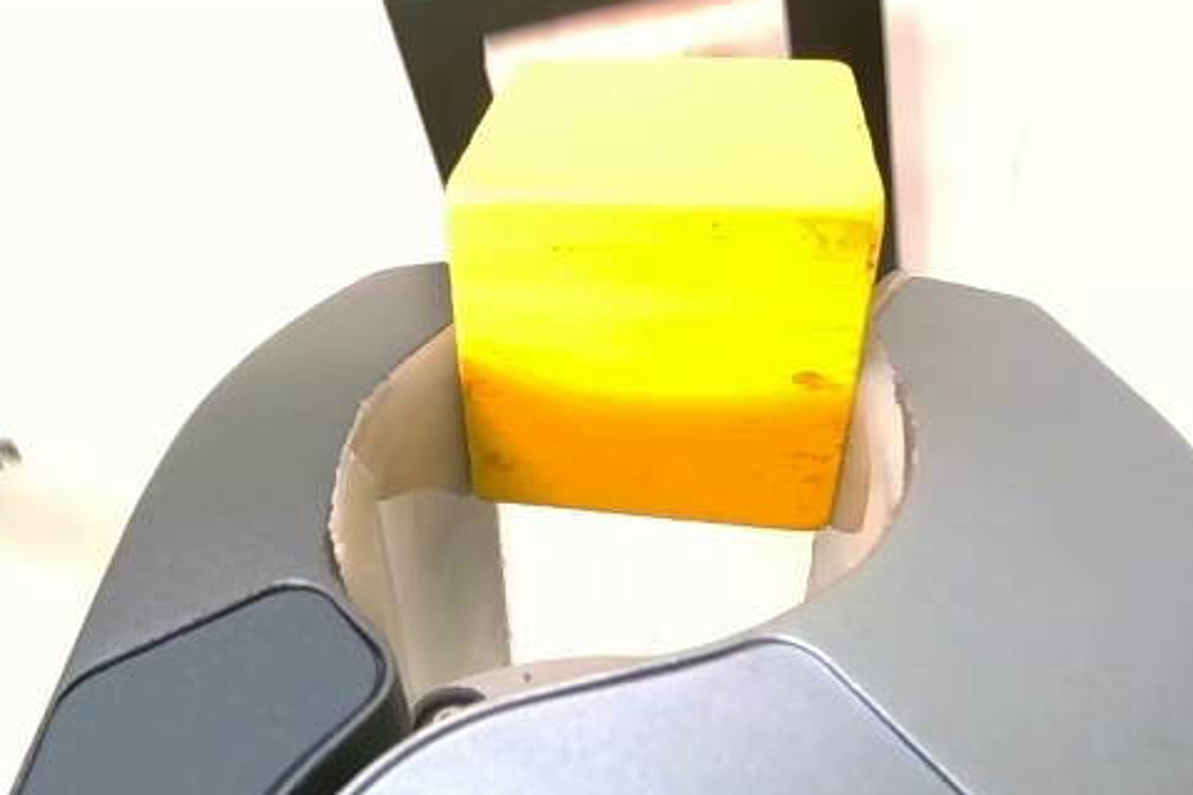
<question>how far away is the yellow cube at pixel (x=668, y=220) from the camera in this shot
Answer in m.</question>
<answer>approx. 0.088m</answer>
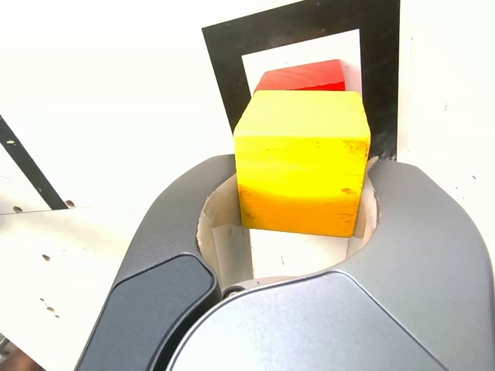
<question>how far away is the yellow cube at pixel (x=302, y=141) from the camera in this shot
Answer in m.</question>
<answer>approx. 0.088m</answer>
